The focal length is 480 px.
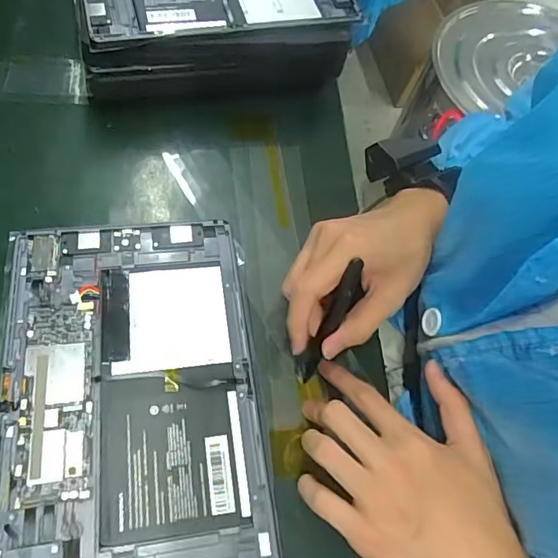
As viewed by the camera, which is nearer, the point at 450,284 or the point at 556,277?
the point at 556,277

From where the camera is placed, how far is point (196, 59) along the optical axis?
1.331 feet

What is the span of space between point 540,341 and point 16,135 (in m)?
0.442

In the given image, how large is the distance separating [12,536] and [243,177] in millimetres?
314

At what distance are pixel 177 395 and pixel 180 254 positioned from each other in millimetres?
106

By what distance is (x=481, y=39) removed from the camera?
96.8 centimetres

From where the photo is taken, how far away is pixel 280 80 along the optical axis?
45.3cm

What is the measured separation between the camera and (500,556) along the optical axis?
0.994ft

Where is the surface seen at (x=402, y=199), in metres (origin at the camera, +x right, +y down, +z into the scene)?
(0.097, -0.066, 0.391)

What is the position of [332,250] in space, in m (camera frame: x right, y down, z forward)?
(0.035, -0.021, 0.326)

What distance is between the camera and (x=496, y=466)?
0.334 metres

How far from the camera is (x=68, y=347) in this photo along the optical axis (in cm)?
32.9

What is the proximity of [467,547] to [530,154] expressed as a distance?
21.9 centimetres

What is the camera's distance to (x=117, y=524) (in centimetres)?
30.0

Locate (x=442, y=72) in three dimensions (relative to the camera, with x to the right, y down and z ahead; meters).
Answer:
(0.332, -0.424, 0.966)

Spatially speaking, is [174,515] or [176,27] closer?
[174,515]

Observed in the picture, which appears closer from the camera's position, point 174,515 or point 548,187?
point 548,187

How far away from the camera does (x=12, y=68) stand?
1.439 ft

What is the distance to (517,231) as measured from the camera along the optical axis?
0.284 metres

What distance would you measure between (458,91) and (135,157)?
793 mm

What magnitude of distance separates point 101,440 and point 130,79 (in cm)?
29.7

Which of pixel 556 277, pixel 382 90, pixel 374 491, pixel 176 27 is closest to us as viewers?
pixel 556 277

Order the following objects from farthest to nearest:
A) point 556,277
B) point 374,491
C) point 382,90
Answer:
point 382,90 → point 374,491 → point 556,277
